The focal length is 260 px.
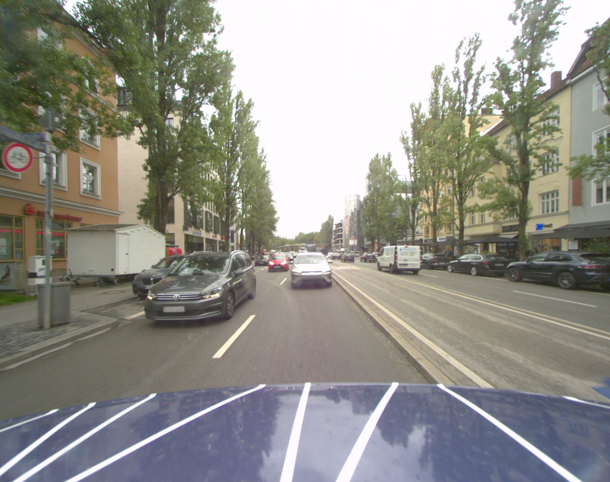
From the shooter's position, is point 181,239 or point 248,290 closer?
point 248,290

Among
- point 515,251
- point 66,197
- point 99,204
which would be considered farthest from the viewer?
point 515,251

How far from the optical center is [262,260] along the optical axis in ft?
103

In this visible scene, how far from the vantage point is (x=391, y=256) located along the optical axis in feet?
58.5

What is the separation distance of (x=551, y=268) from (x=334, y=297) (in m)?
9.96

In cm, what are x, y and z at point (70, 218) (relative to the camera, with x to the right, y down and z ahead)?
(-1546, -145, 1734)

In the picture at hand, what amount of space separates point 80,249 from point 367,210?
54.5 m

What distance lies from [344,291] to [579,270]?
9.44 metres

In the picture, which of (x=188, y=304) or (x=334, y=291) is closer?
(x=188, y=304)

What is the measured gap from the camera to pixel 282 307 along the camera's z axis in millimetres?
7816

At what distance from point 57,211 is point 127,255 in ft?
27.0

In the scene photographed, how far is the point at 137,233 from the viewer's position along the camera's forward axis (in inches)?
538

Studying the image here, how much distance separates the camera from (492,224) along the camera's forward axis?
98.2ft

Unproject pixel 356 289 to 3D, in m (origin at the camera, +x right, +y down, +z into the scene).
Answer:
(2.05, 1.98, 10.20)

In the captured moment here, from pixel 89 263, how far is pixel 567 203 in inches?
1356

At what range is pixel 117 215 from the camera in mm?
21643

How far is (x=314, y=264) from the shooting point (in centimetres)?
1246

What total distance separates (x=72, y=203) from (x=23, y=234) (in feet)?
11.5

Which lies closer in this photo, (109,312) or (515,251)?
(109,312)

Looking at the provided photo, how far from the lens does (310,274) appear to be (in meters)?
10.4

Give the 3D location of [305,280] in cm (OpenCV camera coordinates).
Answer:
(5, 162, 1036)

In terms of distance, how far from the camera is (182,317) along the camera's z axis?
16.9ft

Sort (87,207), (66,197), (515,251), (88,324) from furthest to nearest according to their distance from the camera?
(515,251), (87,207), (66,197), (88,324)
